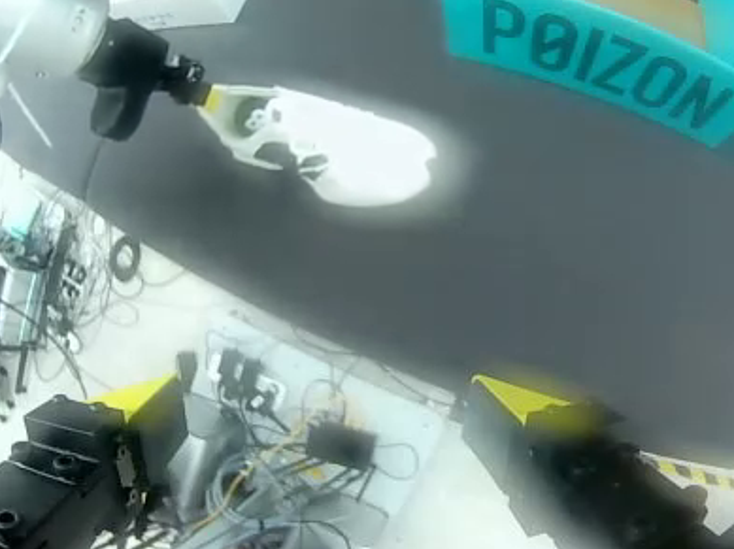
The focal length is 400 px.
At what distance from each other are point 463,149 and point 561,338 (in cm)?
24.7

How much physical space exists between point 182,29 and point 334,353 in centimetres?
92.9

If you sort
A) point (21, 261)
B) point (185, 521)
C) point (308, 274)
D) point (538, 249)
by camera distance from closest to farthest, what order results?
point (538, 249), point (308, 274), point (185, 521), point (21, 261)

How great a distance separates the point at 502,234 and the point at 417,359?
0.555 ft

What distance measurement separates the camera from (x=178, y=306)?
55.67 inches

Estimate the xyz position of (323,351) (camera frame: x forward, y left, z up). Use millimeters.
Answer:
(1161, 126, -229)

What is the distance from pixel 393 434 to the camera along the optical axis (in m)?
1.086

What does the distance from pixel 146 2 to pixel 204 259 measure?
49.7 cm

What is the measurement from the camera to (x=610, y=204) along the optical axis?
0.401m

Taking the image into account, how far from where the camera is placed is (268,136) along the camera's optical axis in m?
0.427

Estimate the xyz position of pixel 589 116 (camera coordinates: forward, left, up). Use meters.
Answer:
(0.412, -0.282, 0.188)

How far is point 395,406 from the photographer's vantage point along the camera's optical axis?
1.100 m

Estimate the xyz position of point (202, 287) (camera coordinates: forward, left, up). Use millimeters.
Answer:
(1394, 606, -56)

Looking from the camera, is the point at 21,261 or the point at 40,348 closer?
the point at 21,261

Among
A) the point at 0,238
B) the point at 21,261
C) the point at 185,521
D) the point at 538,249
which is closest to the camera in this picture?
the point at 538,249

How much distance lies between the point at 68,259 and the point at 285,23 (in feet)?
5.750

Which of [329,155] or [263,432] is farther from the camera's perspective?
[263,432]

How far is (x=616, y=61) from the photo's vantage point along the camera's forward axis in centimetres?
32.8

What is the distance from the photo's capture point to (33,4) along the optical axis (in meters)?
0.165

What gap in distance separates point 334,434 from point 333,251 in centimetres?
80.4

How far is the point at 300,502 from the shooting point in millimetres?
988

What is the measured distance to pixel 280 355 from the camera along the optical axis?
1178 millimetres

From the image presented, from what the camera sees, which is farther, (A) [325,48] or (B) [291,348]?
(B) [291,348]
